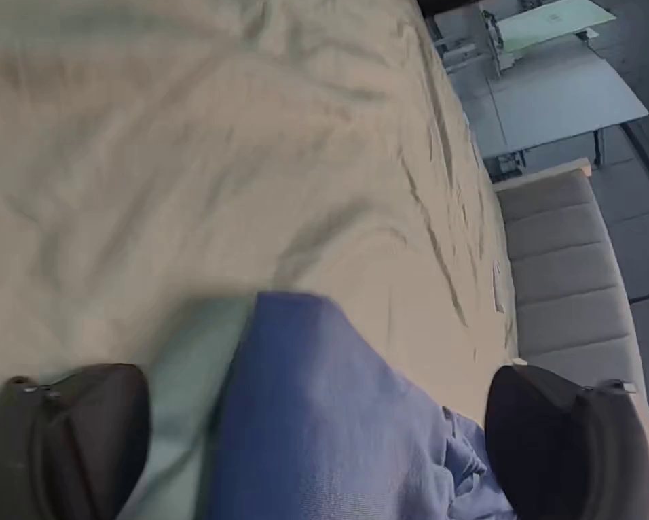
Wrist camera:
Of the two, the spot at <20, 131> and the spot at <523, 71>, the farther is the spot at <523, 71>.
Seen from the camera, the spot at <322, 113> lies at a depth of 231 millimeters.
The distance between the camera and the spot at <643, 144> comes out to 6126 millimeters.
